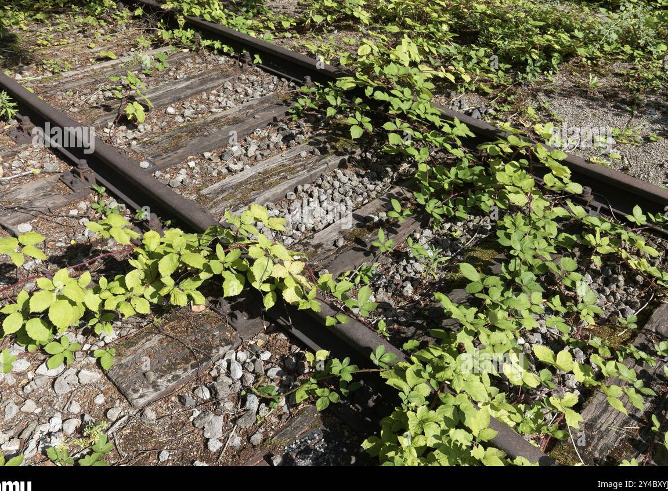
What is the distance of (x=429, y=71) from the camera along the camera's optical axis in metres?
5.40

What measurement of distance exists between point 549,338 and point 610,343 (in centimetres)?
36

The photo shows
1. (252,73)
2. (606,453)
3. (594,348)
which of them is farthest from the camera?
(252,73)

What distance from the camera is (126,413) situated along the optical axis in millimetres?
2759

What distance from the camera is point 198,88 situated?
5695 mm

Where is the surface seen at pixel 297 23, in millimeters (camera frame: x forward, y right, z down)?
(7635, -534, -3240)

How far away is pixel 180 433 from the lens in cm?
270

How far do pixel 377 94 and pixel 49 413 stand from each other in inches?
145

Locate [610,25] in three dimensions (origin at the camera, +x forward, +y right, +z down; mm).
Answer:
(7165, 3720, -2973)

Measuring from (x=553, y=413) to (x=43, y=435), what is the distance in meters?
2.64

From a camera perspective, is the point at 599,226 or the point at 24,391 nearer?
the point at 24,391

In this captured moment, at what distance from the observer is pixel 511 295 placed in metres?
3.22

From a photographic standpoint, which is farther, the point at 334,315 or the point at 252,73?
the point at 252,73

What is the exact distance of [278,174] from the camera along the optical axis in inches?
177

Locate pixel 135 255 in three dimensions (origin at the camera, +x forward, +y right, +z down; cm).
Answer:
(357, -136, 7)

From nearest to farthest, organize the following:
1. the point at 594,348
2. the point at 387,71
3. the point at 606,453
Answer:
1. the point at 606,453
2. the point at 594,348
3. the point at 387,71

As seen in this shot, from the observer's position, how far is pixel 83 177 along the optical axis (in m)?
4.34

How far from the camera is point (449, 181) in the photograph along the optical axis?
4321mm

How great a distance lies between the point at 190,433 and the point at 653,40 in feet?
24.5

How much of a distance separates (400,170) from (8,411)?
3329 millimetres

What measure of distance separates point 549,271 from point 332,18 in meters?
5.44

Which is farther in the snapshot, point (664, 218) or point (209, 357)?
point (664, 218)

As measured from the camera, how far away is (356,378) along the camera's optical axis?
287cm
